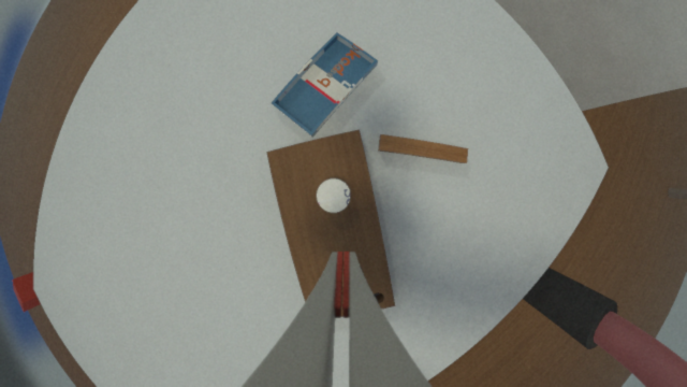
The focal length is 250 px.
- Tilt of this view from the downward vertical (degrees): 4
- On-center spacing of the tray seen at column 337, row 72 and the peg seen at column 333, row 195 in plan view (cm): 9.5
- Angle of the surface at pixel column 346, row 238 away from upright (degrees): 90
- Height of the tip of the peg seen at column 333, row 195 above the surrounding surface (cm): 1.1
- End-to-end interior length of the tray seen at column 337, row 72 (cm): 8.2
